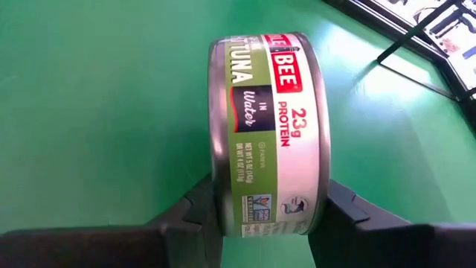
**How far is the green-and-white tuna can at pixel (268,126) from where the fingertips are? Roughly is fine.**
2 inches

